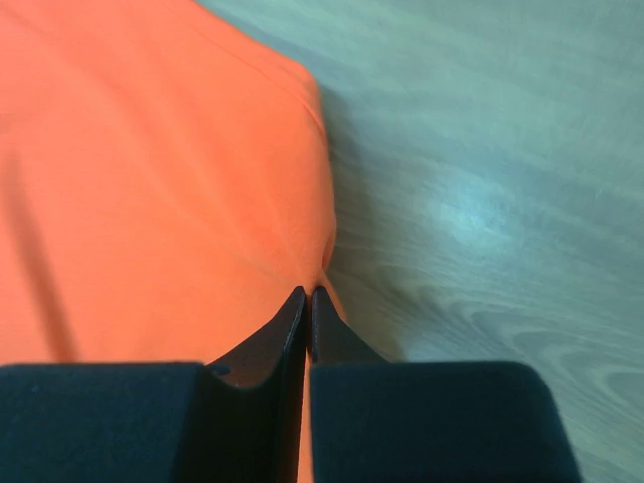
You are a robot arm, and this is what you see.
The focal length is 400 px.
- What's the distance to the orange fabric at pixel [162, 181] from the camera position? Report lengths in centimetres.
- ~20.9 centimeters
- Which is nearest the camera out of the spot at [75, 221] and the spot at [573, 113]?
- the spot at [573, 113]
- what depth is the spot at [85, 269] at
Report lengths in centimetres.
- ~22.2 centimeters
